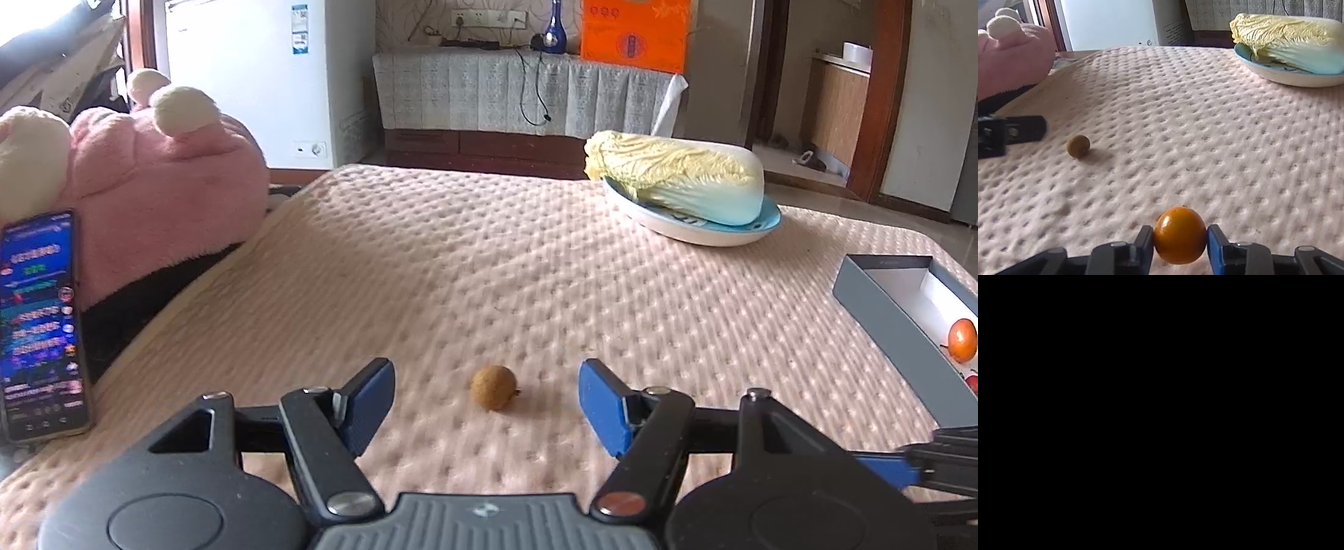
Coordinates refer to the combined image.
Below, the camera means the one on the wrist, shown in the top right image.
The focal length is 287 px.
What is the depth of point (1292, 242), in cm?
17.7
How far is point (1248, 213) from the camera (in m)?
0.203
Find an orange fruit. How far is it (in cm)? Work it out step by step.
Position in the image: (1180, 240)
Edges: (1178, 207), (1181, 264)
Size in pixels = sqrt((1181 - 1178)**2 + (264 - 207)**2) = 57 px
True size ~ 2.7 cm
Distance from the camera = focal length * true size / size in pixels = 287 * 2.7 / 57 = 13.6 cm
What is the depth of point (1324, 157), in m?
0.239
